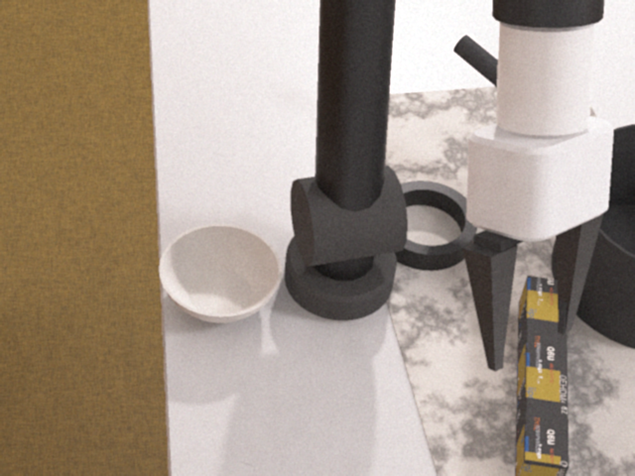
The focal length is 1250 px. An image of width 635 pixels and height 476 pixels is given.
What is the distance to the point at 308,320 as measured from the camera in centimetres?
117.1

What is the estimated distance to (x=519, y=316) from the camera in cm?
118.4

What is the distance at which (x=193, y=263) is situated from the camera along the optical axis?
119.1cm

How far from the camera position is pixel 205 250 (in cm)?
119.6

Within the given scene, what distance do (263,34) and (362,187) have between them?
1.388ft

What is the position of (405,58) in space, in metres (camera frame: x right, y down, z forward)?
(0.101, -0.207, 1.440)

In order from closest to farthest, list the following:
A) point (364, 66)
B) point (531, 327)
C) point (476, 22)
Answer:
point (364, 66)
point (531, 327)
point (476, 22)

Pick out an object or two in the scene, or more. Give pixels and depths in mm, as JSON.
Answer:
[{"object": "box", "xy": [541, 383], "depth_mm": 1088}]

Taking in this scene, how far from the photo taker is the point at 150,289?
2230 mm

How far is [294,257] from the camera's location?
117.4cm

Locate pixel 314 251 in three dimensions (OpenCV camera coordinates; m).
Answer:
(-0.003, 0.012, 1.099)

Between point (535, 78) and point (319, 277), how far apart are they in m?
0.50

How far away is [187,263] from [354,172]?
209 mm

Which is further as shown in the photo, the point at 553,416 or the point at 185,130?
the point at 185,130

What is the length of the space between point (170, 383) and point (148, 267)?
3.834 feet

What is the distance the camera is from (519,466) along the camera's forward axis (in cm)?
105.7

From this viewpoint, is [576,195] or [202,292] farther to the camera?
[202,292]

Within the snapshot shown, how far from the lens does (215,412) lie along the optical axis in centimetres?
109.4
